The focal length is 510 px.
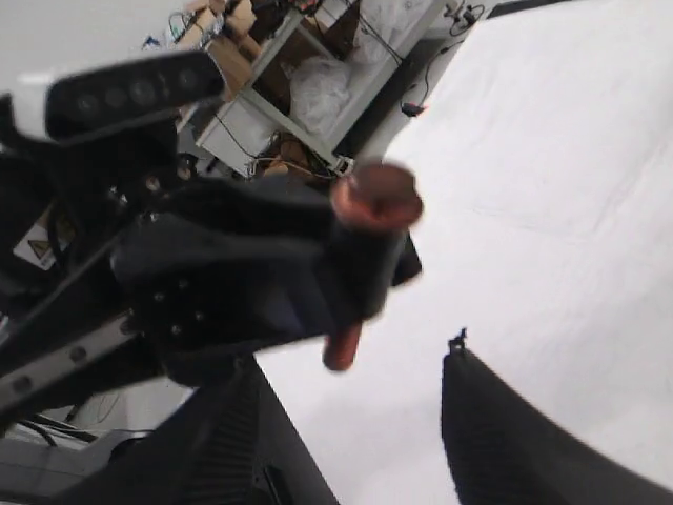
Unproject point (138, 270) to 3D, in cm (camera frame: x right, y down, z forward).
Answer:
(-5.0, 1.0, 12.9)

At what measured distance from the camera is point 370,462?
462mm

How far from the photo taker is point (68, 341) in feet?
0.461

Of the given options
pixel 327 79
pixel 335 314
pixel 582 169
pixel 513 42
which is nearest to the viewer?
pixel 335 314

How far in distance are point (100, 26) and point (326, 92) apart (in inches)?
58.92

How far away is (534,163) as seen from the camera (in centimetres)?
52.6

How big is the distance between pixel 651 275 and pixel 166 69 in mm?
358

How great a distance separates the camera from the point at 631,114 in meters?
0.470

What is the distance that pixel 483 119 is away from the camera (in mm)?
632

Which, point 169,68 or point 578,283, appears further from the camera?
point 578,283

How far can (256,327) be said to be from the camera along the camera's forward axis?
5.19 inches

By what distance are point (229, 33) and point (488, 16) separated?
1873mm

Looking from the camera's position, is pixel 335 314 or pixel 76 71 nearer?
pixel 335 314

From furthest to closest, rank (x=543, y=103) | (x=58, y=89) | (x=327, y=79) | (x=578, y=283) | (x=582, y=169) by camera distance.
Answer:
(x=327, y=79) → (x=543, y=103) → (x=582, y=169) → (x=578, y=283) → (x=58, y=89)

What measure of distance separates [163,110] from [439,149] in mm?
539

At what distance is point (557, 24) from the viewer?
2.062ft

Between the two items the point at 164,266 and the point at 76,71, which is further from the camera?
the point at 76,71

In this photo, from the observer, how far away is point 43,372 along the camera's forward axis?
0.458 ft

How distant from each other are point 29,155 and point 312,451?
17.31 inches

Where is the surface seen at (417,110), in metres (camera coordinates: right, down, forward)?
(0.113, -0.175, 0.763)

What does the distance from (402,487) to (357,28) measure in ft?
9.067

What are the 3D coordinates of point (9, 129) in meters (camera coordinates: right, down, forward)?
(-0.104, -0.032, 0.164)

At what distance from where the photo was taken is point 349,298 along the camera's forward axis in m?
0.120
